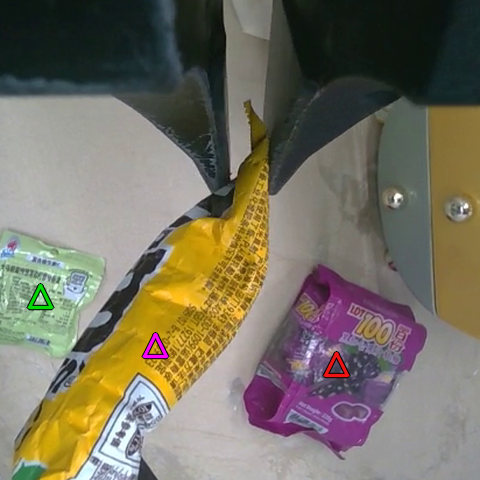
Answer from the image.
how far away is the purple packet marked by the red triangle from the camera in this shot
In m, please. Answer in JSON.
{"result_m": 0.429}

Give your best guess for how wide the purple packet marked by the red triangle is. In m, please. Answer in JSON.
{"result_m": 0.135}

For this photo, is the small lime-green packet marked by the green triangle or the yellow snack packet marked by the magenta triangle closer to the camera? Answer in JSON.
{"result": "yellow snack packet"}

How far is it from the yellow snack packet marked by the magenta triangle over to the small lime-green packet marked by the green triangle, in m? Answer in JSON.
{"result_m": 0.334}

